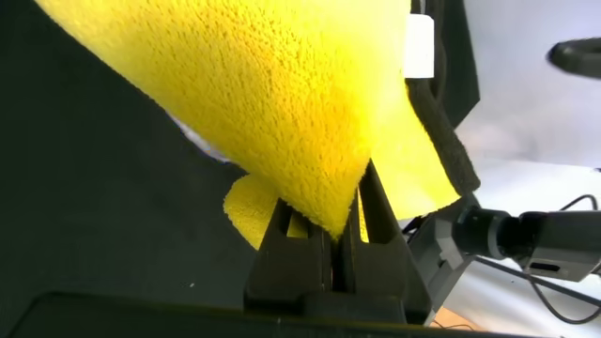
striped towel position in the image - not in the image
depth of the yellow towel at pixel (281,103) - 88 mm
